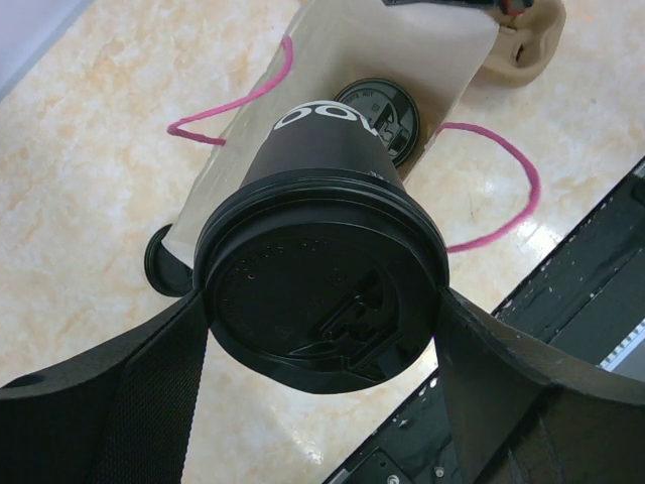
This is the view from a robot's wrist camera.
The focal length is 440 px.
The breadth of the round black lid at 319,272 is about 0.076 m.
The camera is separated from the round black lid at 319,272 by 0.132 m.
